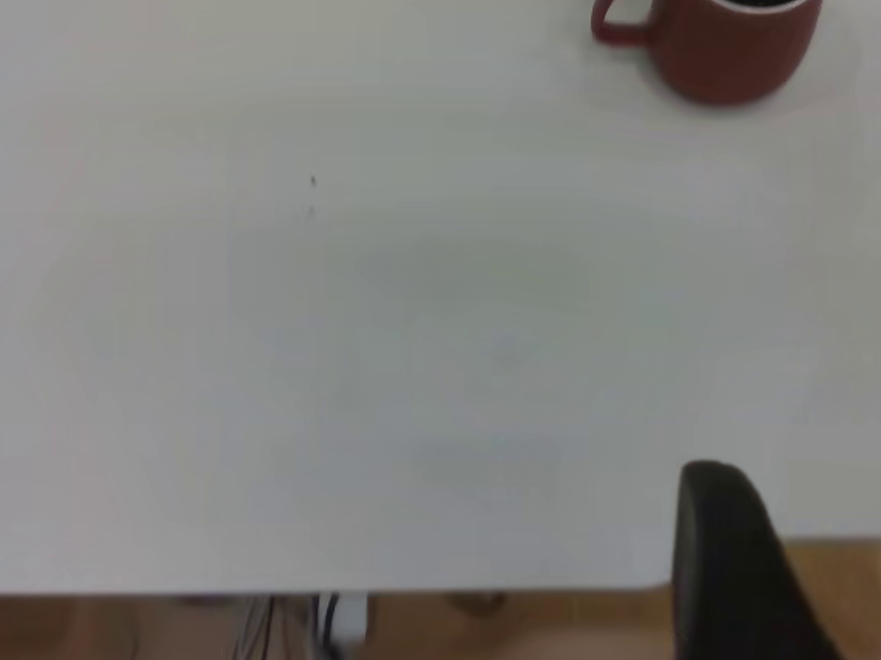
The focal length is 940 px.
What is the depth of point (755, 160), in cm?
54.6
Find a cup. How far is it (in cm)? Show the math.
Pixel: (722, 49)
Edges: (591, 19), (817, 19)
Size in the image = 817 - 591 = 226 px
Physical size: about 12.7 cm
Distance from the camera = focal length * physical size / size in the image = 940 * 12.7 / 226 = 52.8 cm
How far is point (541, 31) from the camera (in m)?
0.58
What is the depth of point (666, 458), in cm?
48.7
